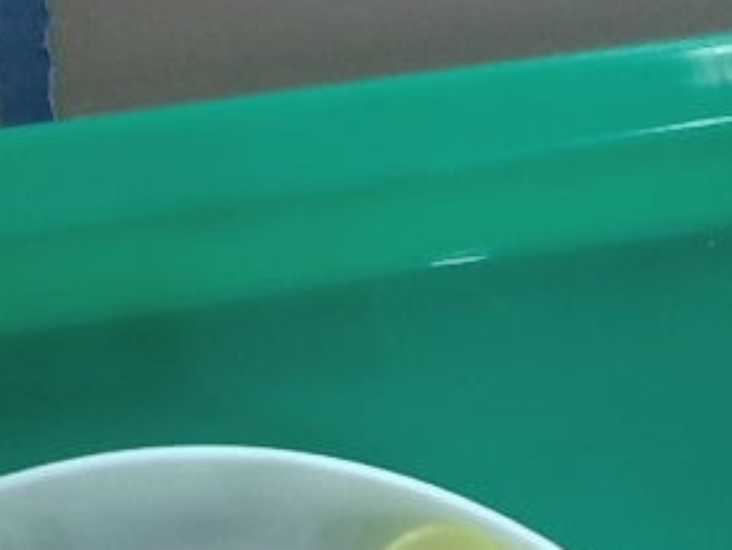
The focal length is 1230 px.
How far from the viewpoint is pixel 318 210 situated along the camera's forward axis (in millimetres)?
173

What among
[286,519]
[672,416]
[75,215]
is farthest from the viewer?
[672,416]

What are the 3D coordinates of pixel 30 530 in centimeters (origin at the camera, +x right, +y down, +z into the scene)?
(-4.7, 3.6, 17.3)

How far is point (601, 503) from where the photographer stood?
19.9 cm

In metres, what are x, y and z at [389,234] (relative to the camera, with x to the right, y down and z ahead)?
(0.004, -0.006, 0.188)

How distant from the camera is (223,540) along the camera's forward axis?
182mm

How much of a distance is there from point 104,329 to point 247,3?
59 millimetres

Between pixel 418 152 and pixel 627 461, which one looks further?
pixel 627 461

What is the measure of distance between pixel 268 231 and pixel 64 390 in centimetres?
4.2

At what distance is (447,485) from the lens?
0.196 meters

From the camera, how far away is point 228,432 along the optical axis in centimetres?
19.2

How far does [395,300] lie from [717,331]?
53mm

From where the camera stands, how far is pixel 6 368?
18.8 centimetres

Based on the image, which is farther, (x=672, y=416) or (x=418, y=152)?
(x=672, y=416)

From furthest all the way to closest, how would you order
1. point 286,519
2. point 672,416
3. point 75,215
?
point 672,416 > point 286,519 > point 75,215

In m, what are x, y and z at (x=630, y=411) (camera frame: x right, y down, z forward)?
(0.042, 0.022, 0.201)

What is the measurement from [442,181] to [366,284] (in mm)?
31

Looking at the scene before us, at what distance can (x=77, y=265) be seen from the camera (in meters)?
0.176

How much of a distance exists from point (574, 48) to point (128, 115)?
84 millimetres

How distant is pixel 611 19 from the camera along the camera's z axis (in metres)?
0.212

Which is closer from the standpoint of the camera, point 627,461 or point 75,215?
point 75,215

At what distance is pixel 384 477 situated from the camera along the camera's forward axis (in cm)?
18.4

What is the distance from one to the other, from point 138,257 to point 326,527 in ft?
0.157
